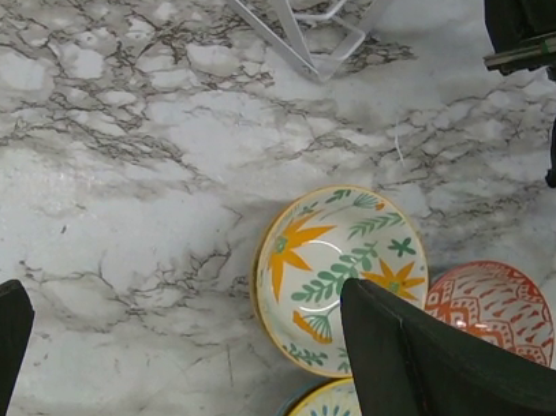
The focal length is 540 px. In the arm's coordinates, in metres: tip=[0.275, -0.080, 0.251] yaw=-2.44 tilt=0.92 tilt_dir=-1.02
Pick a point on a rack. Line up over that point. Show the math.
Rack: at (286, 26)
Where the gripper would land: (135, 259)
Offset right in the picture ≈ 0.114 m
Offset up in the picture ≈ 0.176 m
Picture right, in the arm's axes = (cos(yaw), sin(yaw)) = (cos(-2.44), sin(-2.44)) = (-0.764, -0.645)
Picture up, in the arm's axes = (-sin(yaw), cos(yaw)) = (0.645, -0.764)
Move = offset right * picture right + offset up * picture up = 0.114 * (-0.764, -0.645) + 0.176 * (0.645, -0.764) = (0.026, -0.208) m
Goal = tip + move = (0.275, -0.080) + (0.026, -0.208) = (0.301, -0.288) m
Length of the move = sqrt(0.026^2 + (-0.208)^2) = 0.210 m
Lined up already (within 0.02 m)? 0.210 >= 0.02, so no
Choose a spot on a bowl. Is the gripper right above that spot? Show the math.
Bowl: at (338, 233)
Where the gripper would land: (135, 259)
Offset right in the picture ≈ 0.144 m
Offset up in the picture ≈ 0.017 m
Picture right, in the arm's axes = (cos(yaw), sin(yaw)) = (cos(-2.44), sin(-2.44)) = (-0.764, -0.645)
Picture up, in the arm's axes = (-sin(yaw), cos(yaw)) = (0.645, -0.764)
Move = offset right * picture right + offset up * picture up = 0.144 * (-0.764, -0.645) + 0.017 * (0.645, -0.764) = (-0.099, -0.106) m
Goal = tip + move = (0.275, -0.080) + (-0.099, -0.106) = (0.176, -0.186) m
Length of the move = sqrt((-0.099)^2 + (-0.106)^2) = 0.145 m
Lined up (within 0.02 m)? 0.145 >= 0.02, so no
